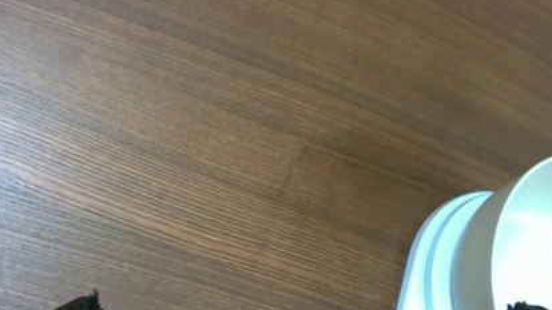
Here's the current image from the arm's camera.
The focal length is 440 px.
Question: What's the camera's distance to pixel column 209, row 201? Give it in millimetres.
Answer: Depth: 298 millimetres.

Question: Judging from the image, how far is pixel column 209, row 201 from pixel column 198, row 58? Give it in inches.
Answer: My estimate is 4.2 inches.

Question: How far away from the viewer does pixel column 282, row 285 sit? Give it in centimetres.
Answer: 29.1 centimetres, roughly.

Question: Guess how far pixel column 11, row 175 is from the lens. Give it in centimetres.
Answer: Depth: 27.5 centimetres.

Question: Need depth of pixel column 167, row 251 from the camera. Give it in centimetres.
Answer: Roughly 28.2 centimetres from the viewpoint.

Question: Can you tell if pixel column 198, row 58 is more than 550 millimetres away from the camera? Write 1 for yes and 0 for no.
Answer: 0

